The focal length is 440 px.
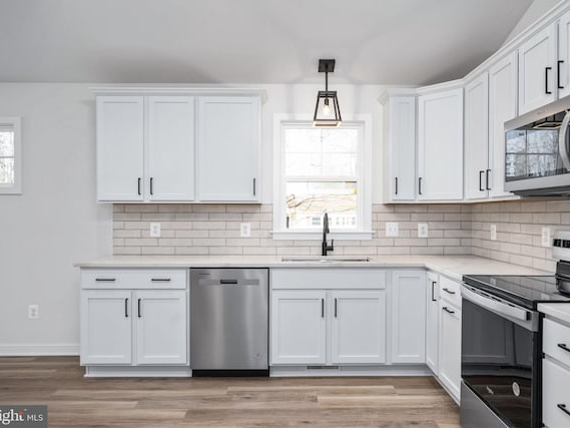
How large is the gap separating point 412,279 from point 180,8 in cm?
261

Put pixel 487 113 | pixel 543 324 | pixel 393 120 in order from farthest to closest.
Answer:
pixel 393 120 → pixel 487 113 → pixel 543 324

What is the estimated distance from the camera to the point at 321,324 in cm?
337

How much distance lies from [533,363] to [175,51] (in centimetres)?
322

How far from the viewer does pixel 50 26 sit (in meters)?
3.39

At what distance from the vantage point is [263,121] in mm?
3967

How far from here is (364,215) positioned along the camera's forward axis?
13.1ft

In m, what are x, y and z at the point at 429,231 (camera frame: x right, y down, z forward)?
(1.30, 0.15, 3.95)

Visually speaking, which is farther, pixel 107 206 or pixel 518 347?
pixel 107 206

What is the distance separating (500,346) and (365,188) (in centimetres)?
209

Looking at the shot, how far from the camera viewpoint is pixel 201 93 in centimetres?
361

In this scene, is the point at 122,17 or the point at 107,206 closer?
the point at 122,17

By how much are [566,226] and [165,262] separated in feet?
9.01

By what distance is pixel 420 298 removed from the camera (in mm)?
3339

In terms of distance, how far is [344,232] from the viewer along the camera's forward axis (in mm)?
3970

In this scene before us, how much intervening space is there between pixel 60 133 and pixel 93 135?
290 mm

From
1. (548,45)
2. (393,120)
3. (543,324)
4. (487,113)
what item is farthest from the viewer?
(393,120)

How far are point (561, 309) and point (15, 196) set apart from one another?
422 cm

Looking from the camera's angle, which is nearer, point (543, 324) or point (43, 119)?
point (543, 324)

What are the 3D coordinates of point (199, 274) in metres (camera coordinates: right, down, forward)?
(-0.64, 0.45, 3.36)

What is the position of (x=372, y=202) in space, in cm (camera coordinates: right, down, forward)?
(79, -10, 398)

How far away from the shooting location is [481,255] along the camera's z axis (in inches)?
148

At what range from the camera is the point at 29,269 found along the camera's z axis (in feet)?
13.2
